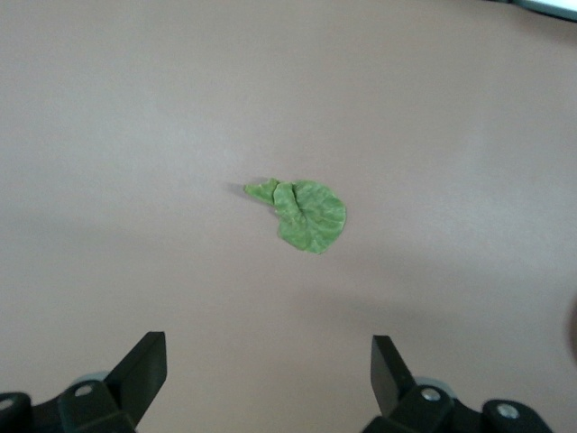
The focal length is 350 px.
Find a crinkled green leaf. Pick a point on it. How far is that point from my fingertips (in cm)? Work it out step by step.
Where the fingertips would meet: at (269, 352), depth: about 16.4 cm
Crinkled green leaf: at (311, 212), depth: about 50.0 cm
Forward = object depth - fingertip depth = 50.0 - 16.4 = 33.6 cm
Right of the fingertips: about 3.9 cm
Down from the fingertips: about -7.4 cm
Distance = sqrt(forward^2 + right^2 + down^2) = sqrt(33.6^2 + 3.9^2 + (-7.4)^2) = 34.6 cm
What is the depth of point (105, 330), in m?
0.513
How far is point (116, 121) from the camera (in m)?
0.495
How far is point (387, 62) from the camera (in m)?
0.491
